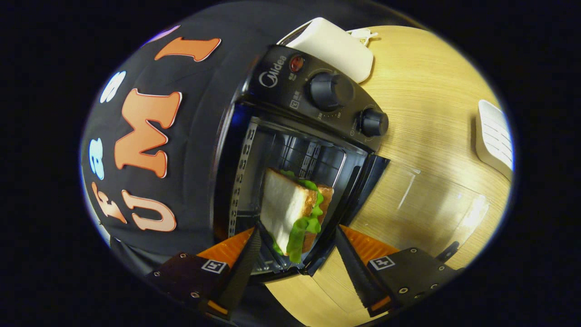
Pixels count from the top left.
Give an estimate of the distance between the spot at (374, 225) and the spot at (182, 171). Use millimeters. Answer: 601 mm
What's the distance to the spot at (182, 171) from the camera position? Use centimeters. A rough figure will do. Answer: 44 cm
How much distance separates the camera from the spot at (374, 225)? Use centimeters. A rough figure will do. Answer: 18 cm
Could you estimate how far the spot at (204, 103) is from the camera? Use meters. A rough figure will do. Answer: 0.39 m
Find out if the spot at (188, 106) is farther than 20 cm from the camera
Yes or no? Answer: Yes
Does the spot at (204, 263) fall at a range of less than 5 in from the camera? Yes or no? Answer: Yes
